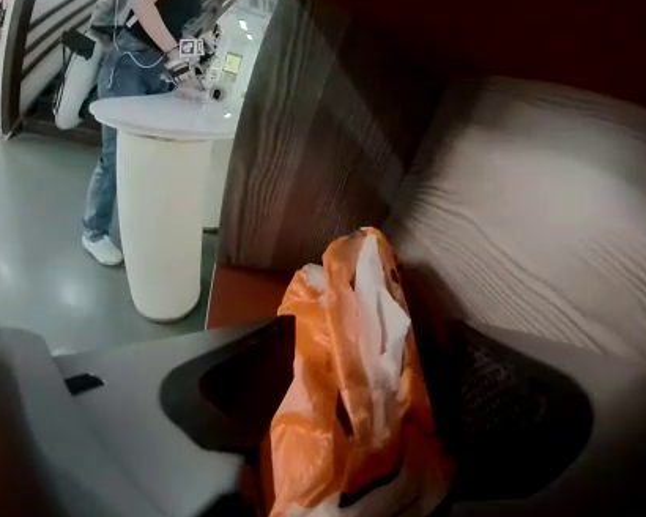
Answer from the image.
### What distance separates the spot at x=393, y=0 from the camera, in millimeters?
68

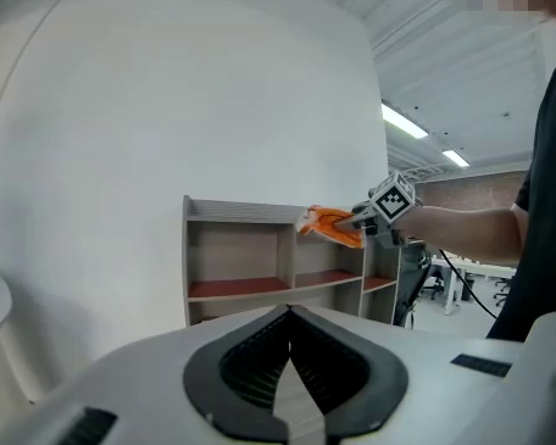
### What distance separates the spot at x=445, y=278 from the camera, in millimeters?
2302

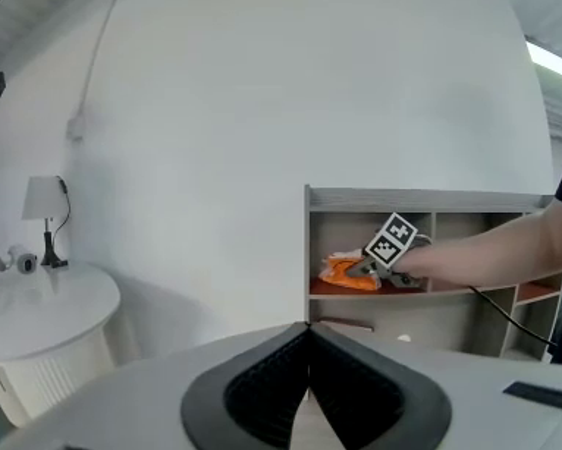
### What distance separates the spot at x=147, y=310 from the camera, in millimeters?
783

